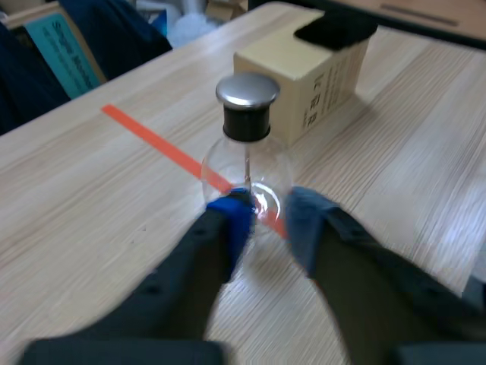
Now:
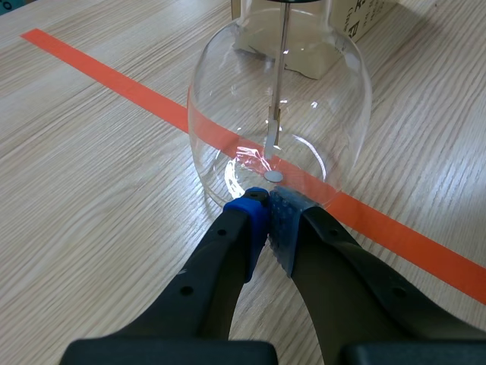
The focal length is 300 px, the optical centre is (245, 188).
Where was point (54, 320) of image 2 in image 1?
[126, 281]
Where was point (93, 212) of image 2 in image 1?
[146, 226]
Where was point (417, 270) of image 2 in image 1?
hidden
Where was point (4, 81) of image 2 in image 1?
[91, 141]
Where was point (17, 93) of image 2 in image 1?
[100, 149]
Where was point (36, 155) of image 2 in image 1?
[113, 190]
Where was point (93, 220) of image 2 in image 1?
[146, 230]
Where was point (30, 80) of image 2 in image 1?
[107, 141]
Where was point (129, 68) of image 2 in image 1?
[169, 136]
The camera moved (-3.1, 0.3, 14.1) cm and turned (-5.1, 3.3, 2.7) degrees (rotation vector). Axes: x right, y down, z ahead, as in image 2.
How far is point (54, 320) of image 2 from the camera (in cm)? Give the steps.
Match in image 1: (126, 281)
Lens distortion: small
Without the rotation = (126, 281) rotated by (5.1, -3.3, -2.7) degrees = (113, 260)
Shift in y = 260 - 320 = -60 px
Pixels from centre = 260 - 188 = 72 px
Depth = (focal length * move down - pixels from centre * move ahead) / shift = (300 * 0.3 - 72 * 14.1) / (-60) = (90 - 1015.2) / (-60) = -925.2 / (-60) = 15.4 cm
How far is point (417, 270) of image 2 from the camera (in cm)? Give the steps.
Match in image 1: hidden, so can't triangulate
Depth by eye: about 16.2 cm
